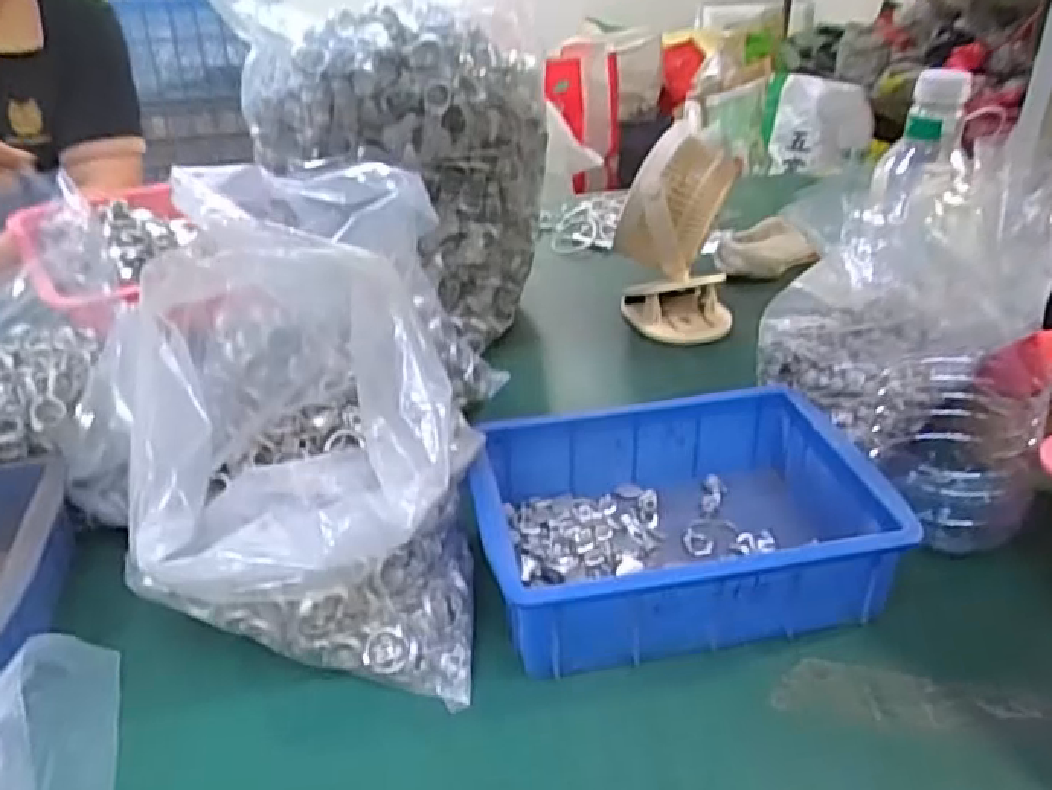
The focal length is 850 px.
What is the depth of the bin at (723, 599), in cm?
55.3
